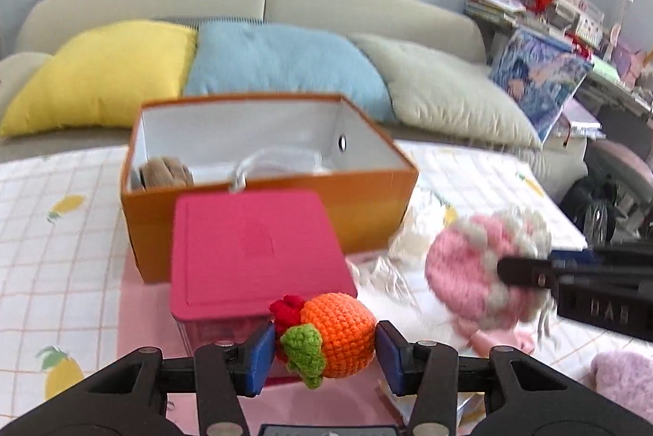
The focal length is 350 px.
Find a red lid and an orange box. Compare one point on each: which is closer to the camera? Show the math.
Red lid: at (242, 251), depth ~ 23.1 cm
Orange box: at (365, 182), depth ~ 33.6 cm
Compare the depths: 23.1 < 33.6
Answer: red lid
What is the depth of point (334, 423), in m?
0.269
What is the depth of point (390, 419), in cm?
27.7
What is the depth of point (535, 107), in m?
0.840
